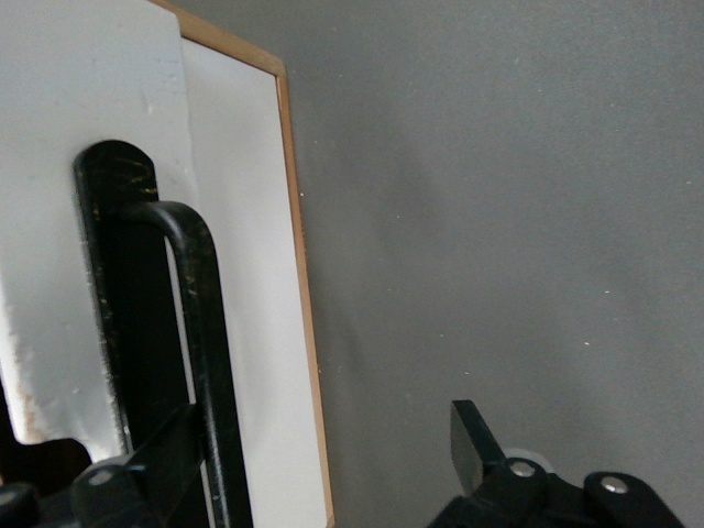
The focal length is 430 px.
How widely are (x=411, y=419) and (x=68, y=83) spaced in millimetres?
264

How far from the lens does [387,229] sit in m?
0.275

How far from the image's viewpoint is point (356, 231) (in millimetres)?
284

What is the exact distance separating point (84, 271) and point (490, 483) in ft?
0.464

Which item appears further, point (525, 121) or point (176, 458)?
point (525, 121)

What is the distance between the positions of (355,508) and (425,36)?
33.3 centimetres

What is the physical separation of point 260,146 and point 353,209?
0.071 meters

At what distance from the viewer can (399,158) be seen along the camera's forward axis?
0.866ft

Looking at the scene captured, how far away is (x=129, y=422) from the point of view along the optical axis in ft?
0.468

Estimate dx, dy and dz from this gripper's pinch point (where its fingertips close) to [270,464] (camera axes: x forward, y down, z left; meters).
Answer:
(0.094, 0.057, 0.042)

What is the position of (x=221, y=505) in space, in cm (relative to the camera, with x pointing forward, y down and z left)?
(13.7, 7.7, 4.3)

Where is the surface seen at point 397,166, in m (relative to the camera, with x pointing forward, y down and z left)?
(0.265, -0.063, -0.026)

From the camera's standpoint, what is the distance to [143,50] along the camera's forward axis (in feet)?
0.528

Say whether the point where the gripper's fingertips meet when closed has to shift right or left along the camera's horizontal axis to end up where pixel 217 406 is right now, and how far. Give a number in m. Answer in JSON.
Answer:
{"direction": "left", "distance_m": 0.034}

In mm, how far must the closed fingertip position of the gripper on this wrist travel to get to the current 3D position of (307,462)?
158

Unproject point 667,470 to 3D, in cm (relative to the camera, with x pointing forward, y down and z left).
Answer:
(23.9, 11.4, -17.6)

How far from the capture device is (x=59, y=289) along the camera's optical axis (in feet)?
0.458

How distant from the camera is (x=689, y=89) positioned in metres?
0.205

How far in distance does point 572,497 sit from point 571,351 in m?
0.163

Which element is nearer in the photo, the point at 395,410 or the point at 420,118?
the point at 420,118

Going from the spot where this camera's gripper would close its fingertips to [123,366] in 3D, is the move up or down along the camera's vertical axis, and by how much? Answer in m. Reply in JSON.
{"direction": "up", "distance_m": 0.029}

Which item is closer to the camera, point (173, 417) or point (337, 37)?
point (173, 417)

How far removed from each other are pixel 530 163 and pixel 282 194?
0.152m

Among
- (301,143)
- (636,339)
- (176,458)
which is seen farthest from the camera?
(301,143)

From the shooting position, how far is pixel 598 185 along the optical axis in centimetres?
22.6

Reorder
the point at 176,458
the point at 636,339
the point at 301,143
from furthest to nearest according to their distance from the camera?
the point at 301,143, the point at 636,339, the point at 176,458

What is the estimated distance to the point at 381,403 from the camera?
11.87 inches
